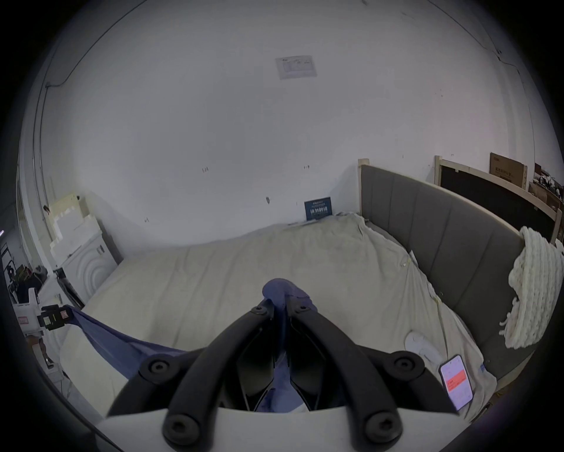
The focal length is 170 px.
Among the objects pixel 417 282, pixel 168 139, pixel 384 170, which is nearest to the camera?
pixel 417 282

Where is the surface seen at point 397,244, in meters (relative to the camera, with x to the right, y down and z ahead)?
(0.464, 0.071, 0.570)

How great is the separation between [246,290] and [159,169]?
0.976 m

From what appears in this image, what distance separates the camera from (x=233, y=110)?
0.783m

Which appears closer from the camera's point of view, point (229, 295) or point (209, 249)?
point (229, 295)

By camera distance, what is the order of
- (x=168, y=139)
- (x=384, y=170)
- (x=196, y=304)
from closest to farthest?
(x=196, y=304) → (x=384, y=170) → (x=168, y=139)

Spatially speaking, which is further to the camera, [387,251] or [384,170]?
[384,170]

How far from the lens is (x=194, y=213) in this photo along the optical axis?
103.8cm

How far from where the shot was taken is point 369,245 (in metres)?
0.656

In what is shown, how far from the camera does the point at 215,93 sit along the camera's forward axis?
722mm

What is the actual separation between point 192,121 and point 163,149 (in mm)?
276

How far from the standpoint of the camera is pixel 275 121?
2.735ft

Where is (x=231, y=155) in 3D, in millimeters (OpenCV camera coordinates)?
(-301, -420, 901)

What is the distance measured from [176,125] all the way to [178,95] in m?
0.205

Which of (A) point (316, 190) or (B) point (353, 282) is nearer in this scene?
(B) point (353, 282)

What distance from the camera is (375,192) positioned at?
0.748 m

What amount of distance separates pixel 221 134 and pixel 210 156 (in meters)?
0.148

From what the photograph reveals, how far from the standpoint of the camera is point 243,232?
1114mm

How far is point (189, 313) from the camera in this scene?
0.527 meters

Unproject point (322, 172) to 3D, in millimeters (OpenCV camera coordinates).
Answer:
(246, -331, 976)

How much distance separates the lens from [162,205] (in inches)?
39.20

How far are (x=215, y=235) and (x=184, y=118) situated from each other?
2.657ft

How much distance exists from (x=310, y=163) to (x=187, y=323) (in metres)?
1.016
